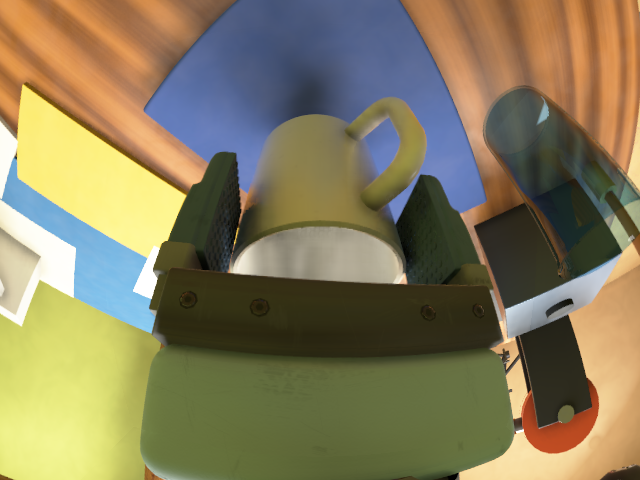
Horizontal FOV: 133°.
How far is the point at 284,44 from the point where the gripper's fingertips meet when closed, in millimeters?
117

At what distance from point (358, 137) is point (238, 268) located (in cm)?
9.5

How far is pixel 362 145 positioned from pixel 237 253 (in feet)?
0.306

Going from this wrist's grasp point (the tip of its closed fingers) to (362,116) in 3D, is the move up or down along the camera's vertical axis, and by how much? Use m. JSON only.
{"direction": "up", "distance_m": 0.043}

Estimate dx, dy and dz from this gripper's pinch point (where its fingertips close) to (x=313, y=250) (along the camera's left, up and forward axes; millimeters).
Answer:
(7, -30, 58)

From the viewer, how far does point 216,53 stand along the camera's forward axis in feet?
0.511

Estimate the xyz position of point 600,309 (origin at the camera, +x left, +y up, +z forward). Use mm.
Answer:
(-4133, -1024, 2456)

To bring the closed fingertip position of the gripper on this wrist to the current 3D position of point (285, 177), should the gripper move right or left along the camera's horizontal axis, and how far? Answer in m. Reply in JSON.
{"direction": "left", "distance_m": 0.018}

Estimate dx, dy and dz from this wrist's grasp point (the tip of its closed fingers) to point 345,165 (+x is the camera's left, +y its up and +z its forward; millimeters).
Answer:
(-9, 12, -6)

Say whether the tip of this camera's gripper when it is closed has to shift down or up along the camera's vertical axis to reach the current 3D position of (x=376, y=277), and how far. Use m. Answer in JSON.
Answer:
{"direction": "down", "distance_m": 0.044}

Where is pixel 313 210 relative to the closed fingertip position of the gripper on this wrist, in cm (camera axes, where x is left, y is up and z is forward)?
(0.5, -1.2, -2.8)

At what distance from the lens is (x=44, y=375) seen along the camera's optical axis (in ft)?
3.573

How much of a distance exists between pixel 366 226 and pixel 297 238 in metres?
0.094

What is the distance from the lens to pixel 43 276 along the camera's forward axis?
465 mm

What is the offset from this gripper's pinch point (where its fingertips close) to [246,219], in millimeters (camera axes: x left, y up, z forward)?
(35, -14, -11)

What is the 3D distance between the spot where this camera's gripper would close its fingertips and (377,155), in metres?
0.125

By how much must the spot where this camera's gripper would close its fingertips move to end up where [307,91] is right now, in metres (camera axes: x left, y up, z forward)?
(0.012, 0.088, 0.056)

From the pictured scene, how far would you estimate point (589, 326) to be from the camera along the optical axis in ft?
8.165

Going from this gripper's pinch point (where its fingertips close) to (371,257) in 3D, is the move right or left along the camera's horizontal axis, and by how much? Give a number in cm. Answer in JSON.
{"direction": "right", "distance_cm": 2.8}

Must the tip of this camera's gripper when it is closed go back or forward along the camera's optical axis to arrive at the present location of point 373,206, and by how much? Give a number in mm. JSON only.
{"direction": "back", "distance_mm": 20}
